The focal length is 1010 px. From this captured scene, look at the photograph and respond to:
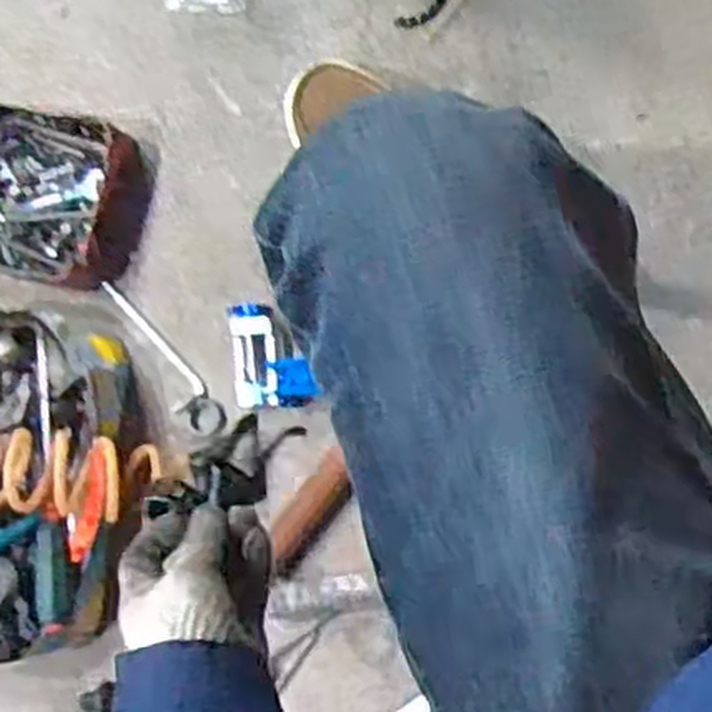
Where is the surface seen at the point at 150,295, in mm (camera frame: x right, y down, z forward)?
(-187, -56, 932)

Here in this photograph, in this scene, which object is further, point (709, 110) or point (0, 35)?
point (0, 35)

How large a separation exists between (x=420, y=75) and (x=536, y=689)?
0.632 m

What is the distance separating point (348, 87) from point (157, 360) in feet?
0.983

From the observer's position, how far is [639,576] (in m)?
0.383

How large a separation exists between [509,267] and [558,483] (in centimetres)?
8.0

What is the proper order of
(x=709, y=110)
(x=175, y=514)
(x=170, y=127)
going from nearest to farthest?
(x=175, y=514), (x=709, y=110), (x=170, y=127)

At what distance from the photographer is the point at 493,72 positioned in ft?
2.881

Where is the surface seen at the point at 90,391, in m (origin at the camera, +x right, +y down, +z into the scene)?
(-0.238, 0.032, 0.922)

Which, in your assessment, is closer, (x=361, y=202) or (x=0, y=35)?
(x=361, y=202)

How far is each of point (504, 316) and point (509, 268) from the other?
17 mm

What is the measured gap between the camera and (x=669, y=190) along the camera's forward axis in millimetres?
844

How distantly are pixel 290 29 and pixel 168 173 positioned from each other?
6.78 inches

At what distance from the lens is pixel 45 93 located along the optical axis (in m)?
0.960

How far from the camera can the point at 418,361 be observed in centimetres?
36.7

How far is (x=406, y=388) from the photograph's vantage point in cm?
37.4

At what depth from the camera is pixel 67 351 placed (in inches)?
36.59

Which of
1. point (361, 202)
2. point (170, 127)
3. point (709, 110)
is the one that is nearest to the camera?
point (361, 202)

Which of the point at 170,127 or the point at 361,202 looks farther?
the point at 170,127

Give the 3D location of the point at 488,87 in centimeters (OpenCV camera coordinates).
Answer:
(11.6, -23.6, 87.9)

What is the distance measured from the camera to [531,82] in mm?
870

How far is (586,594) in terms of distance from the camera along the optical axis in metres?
0.367
